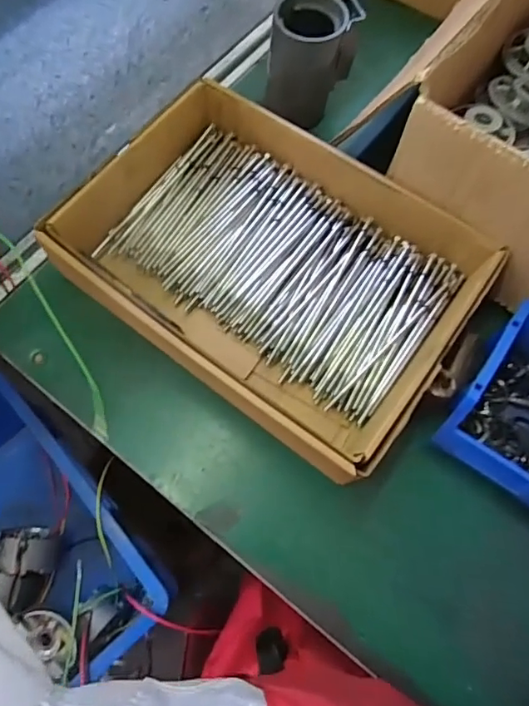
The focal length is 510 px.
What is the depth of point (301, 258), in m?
0.482
